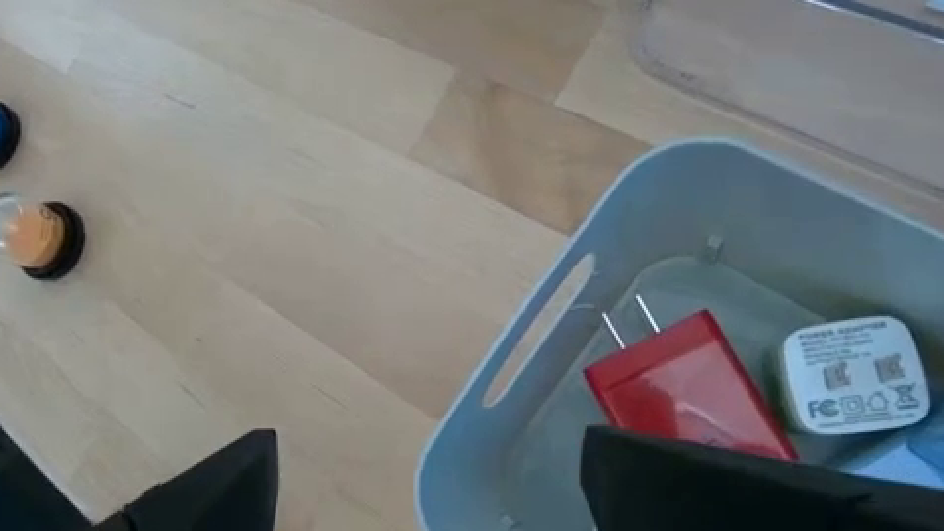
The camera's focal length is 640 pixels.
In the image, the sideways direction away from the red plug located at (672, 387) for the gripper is left.
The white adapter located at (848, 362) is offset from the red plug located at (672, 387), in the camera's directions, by 39 millimetres to the right, 9 millimetres up and 27 millimetres back.
